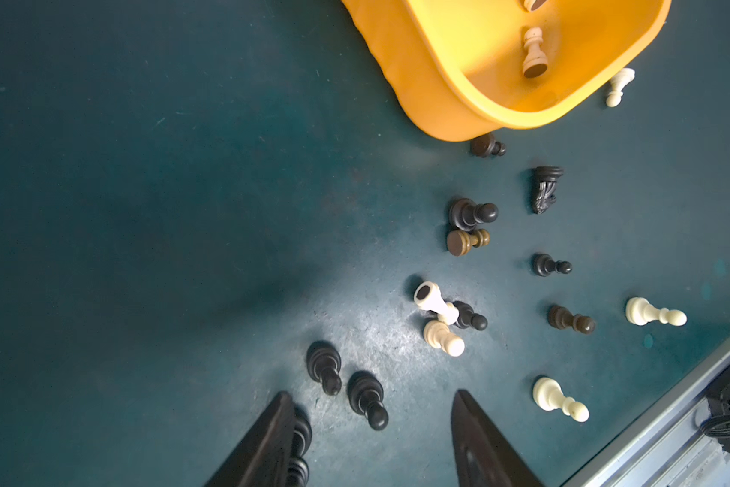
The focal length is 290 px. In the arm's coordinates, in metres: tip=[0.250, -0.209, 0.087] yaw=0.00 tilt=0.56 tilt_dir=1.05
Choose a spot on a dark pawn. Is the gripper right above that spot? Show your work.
Dark pawn: at (364, 387)
Where the gripper would land: (333, 346)
Gap right in the picture ≈ 0.017 m
Gap up in the picture ≈ -0.023 m
Picture right, in the arm's axes = (cos(yaw), sin(yaw)) = (cos(0.00), sin(0.00)) = (1.000, 0.000)
Picture up, in the arm's axes = (-sin(yaw), cos(yaw)) = (0.000, 1.000)
Move = gap right * picture right + gap up * picture up = 0.017 * (1.000, 0.000) + (-0.023) * (0.000, 1.000) = (0.017, -0.023) m
New position = tip + move = (0.250, -0.209) + (0.017, -0.023) = (0.267, -0.232) m
Length of the move = sqrt(0.017^2 + (-0.023)^2) = 0.029 m
Lined up (within 0.02 m)? 0.029 >= 0.02, so no
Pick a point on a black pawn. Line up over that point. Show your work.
Black pawn: at (321, 356)
Where the gripper would land: (333, 346)
Gap right in the picture ≈ -0.007 m
Gap up in the picture ≈ -0.004 m
Picture right, in the arm's axes = (cos(yaw), sin(yaw)) = (cos(0.00), sin(0.00)) = (1.000, 0.000)
Picture up, in the arm's axes = (-sin(yaw), cos(yaw)) = (0.000, 1.000)
Move = gap right * picture right + gap up * picture up = -0.007 * (1.000, 0.000) + (-0.004) * (0.000, 1.000) = (-0.007, -0.004) m
New position = tip + move = (0.250, -0.209) + (-0.007, -0.004) = (0.243, -0.213) m
Length of the move = sqrt((-0.007)^2 + (-0.004)^2) = 0.008 m
Lined up already (within 0.02 m)? 0.008 < 0.02, so yes
